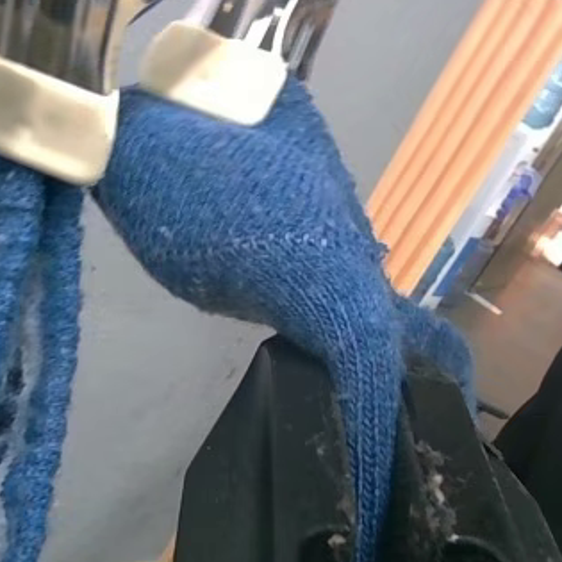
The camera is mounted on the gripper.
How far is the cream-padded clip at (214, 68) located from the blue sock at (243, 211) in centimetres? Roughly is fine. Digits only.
2
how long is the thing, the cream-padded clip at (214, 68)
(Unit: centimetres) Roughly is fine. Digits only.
2
